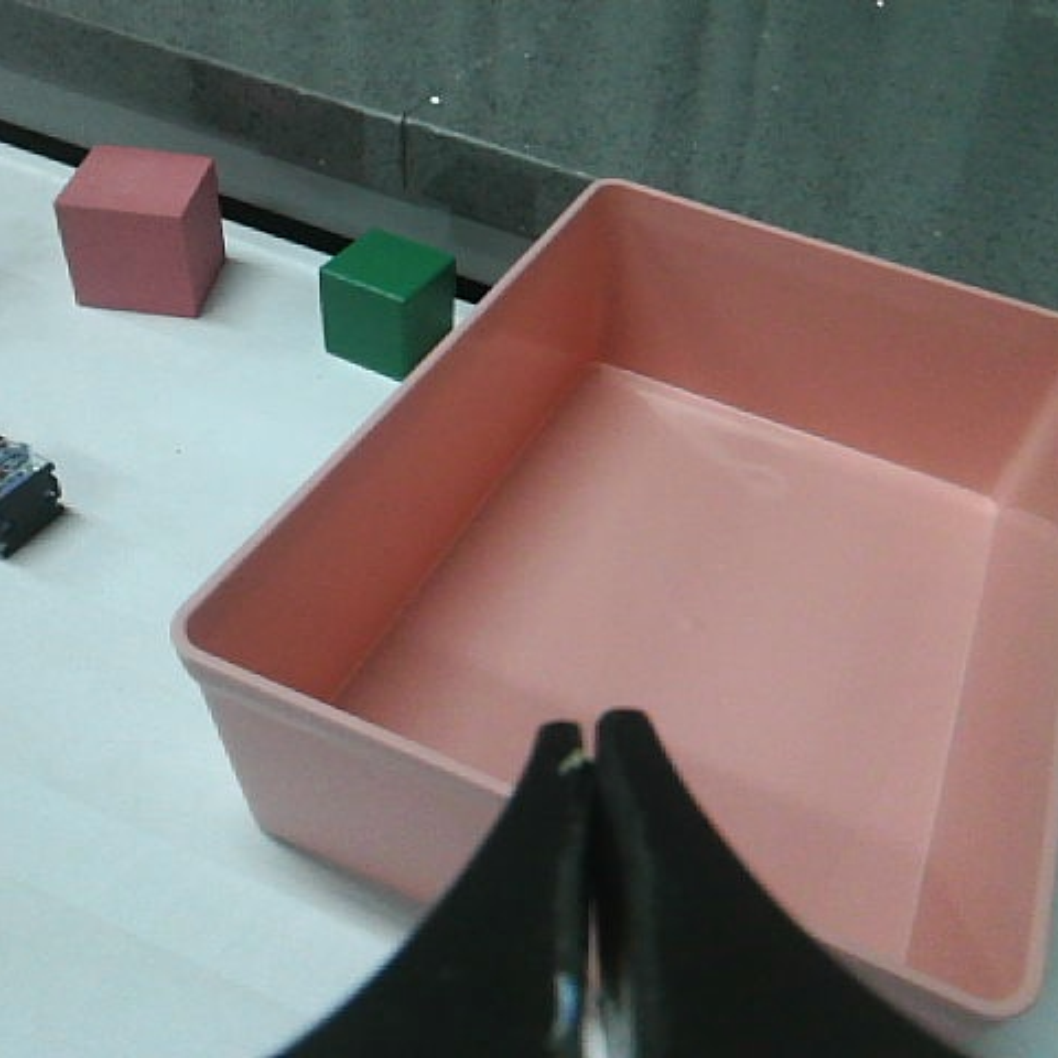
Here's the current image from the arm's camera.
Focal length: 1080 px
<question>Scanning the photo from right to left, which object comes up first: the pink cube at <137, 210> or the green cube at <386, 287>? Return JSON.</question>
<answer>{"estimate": "the green cube"}</answer>
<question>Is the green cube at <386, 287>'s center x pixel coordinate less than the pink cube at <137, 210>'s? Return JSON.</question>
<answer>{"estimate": "no"}</answer>
